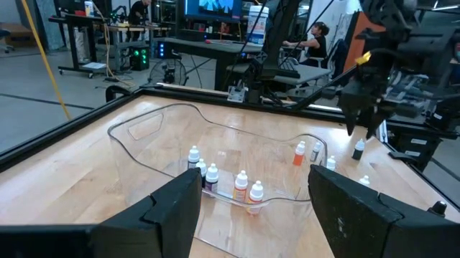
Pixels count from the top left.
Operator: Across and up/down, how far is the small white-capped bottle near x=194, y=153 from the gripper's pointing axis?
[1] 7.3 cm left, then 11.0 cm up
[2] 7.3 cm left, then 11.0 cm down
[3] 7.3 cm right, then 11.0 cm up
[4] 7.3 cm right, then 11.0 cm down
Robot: 2
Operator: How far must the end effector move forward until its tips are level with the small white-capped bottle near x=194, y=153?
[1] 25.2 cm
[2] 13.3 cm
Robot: 1
